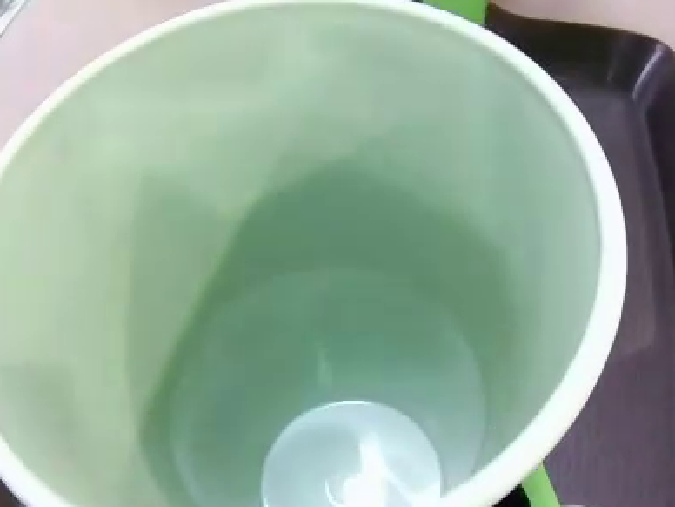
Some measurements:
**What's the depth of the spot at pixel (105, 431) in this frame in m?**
0.111 m.

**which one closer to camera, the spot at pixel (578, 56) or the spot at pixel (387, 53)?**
The spot at pixel (387, 53).

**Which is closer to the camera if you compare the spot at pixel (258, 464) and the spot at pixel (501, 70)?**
The spot at pixel (501, 70).

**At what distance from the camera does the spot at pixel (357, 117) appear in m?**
0.120 m.

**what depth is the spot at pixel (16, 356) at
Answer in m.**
0.092 m.

